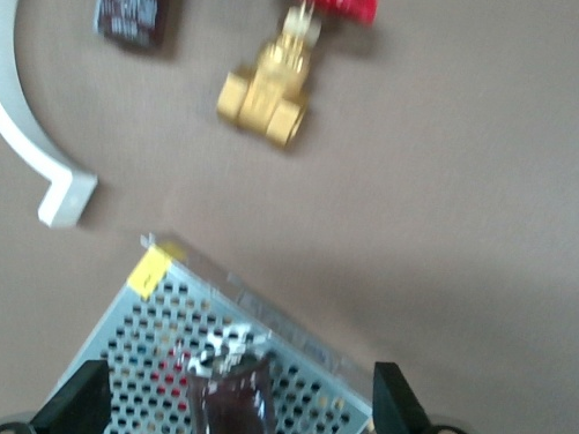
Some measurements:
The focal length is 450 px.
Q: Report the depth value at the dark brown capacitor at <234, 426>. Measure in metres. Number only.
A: 0.154
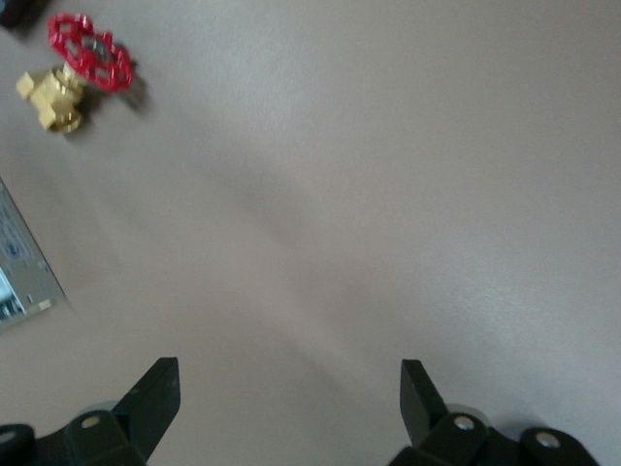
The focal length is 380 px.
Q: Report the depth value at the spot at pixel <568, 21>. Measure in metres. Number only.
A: 0.247
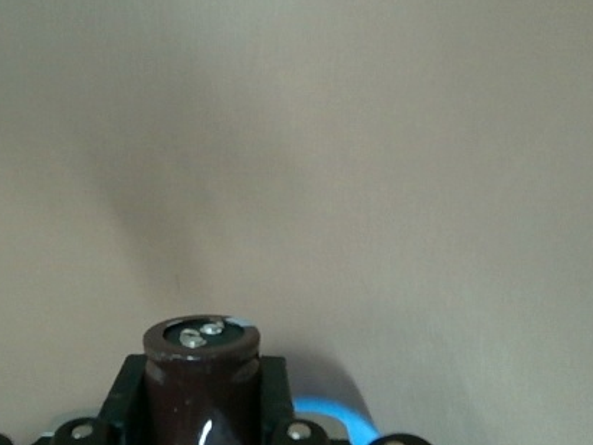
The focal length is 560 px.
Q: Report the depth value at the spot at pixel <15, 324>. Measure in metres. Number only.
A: 0.262
